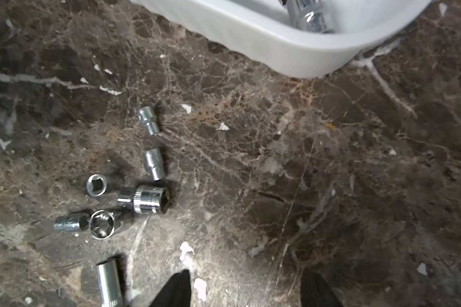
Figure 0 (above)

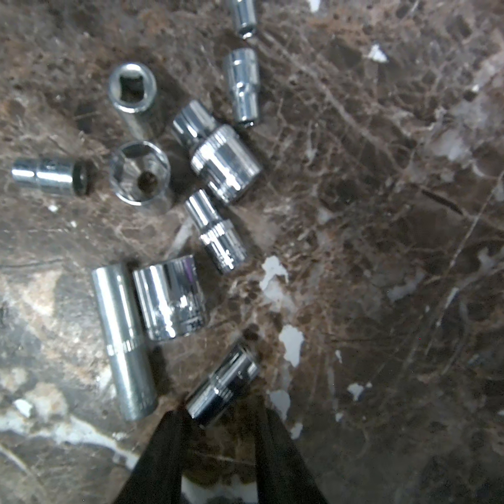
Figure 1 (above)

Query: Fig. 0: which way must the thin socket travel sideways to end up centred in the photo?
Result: right
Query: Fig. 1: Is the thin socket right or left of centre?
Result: left
